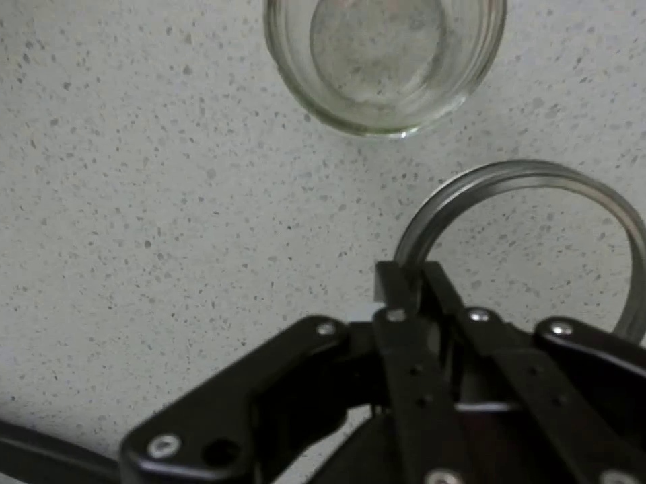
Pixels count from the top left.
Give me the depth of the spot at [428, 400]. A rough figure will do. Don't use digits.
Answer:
Eighty-nine millimetres
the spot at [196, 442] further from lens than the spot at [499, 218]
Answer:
No
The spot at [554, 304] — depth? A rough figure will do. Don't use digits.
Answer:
Two hundred sixty-two millimetres
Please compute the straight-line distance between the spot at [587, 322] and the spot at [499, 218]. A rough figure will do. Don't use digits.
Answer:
Seventy-six millimetres
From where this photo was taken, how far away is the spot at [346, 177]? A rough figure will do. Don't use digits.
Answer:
Two hundred fifty millimetres
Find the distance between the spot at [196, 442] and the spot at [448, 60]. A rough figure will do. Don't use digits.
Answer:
Two hundred four millimetres
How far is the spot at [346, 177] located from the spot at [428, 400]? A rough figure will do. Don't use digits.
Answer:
One hundred seventy-three millimetres
